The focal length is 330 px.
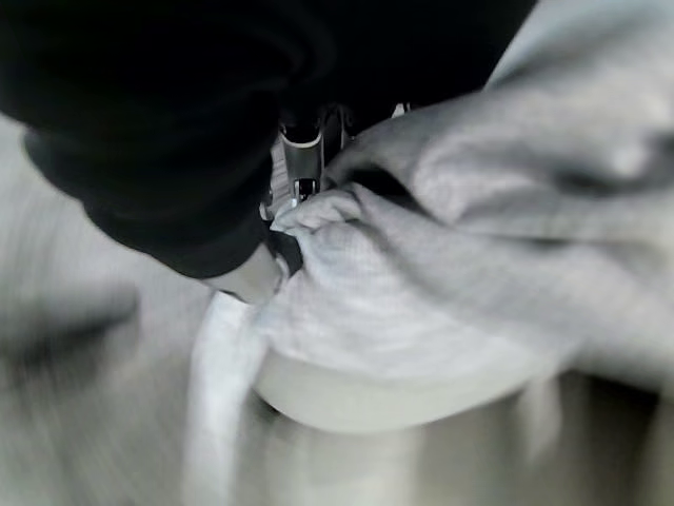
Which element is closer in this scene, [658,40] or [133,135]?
[133,135]

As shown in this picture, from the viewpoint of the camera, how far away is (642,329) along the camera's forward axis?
10.1cm

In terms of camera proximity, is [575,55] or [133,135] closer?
[133,135]

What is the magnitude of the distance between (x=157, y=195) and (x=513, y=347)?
118 millimetres

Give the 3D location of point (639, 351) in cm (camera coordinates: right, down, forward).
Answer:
(9.9, 2.6, 10.3)

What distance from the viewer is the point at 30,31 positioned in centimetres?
4.4

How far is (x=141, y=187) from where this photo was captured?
0.066m

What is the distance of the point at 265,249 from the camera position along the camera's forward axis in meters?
0.098

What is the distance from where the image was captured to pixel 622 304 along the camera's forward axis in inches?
3.75

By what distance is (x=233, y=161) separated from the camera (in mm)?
69

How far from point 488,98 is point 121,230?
0.102 meters

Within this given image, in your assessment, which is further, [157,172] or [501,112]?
[501,112]

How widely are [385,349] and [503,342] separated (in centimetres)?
4.0

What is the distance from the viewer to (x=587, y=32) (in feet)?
0.309

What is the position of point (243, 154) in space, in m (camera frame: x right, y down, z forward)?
(-0.016, -0.024, 0.069)

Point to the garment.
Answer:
(454, 275)

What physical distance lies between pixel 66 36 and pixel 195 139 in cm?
2.2

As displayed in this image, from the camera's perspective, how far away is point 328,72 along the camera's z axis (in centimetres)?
8.4
